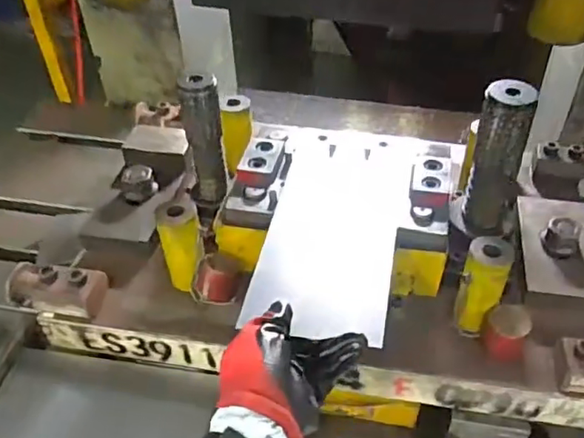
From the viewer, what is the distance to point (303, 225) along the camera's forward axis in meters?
0.57

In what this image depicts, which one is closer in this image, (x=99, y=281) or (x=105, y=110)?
(x=99, y=281)

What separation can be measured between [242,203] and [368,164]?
0.14 metres

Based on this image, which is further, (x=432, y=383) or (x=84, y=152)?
(x=84, y=152)

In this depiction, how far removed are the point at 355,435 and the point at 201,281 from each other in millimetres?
240

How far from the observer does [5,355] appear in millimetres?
584

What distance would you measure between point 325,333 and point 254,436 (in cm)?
13.2

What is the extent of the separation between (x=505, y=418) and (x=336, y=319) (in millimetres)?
216

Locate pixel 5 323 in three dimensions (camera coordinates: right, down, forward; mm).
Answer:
(-286, 106, 601)

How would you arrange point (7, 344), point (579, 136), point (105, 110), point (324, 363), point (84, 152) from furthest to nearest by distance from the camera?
point (105, 110) → point (84, 152) → point (579, 136) → point (7, 344) → point (324, 363)

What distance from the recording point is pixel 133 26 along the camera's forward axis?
1044mm

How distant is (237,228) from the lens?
0.60m

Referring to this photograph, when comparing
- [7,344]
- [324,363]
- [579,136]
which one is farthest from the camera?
[579,136]

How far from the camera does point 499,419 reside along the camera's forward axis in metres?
0.56

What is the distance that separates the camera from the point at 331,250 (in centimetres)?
54.8

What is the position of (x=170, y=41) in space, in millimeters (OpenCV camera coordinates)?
(-208, -306, 1052)

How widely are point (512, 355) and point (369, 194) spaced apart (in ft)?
0.69

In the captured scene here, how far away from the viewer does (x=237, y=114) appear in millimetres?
733

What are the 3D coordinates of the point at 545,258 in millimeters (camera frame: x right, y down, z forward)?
(272, 43, 609)

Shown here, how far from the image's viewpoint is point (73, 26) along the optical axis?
1.26 metres

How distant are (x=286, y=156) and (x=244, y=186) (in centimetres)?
6.3

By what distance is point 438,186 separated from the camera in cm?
59.2
